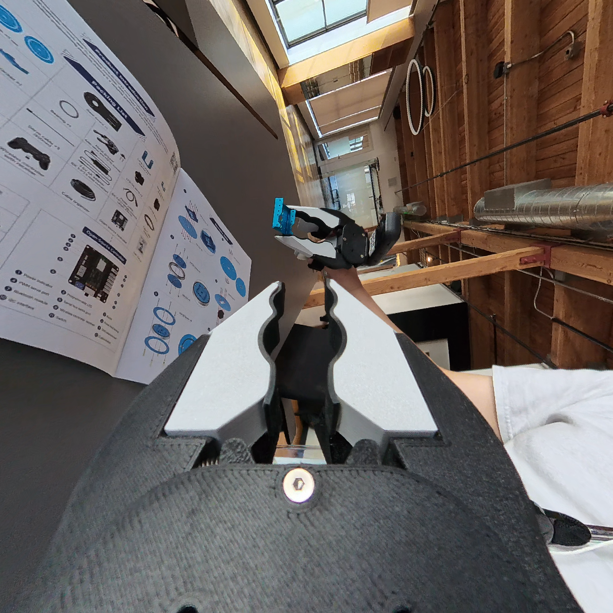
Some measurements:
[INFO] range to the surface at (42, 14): 7.8 inches.
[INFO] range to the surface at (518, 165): 135.0 inches.
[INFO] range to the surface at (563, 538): 9.2 inches.
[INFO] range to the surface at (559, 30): 107.4 inches.
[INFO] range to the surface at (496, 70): 125.5 inches.
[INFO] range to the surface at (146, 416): 2.6 inches.
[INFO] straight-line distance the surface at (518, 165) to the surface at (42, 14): 186.0 inches.
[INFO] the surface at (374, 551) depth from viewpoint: 1.7 inches.
